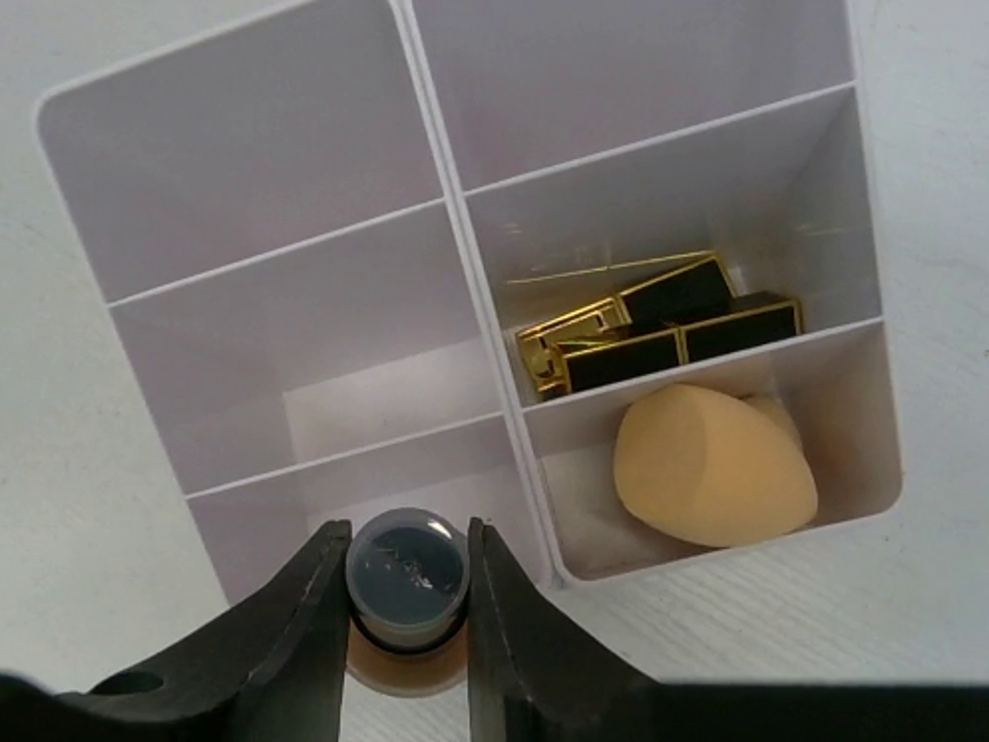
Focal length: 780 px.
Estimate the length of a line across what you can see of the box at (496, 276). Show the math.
Physical size ≈ 19.3 cm
Endpoints: (111, 316), (871, 238)
Apparent size = √((871 - 111)² + (316 - 238)²) = 764 px
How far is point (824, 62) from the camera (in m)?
0.181
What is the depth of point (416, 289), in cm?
23.1
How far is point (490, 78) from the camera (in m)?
0.204
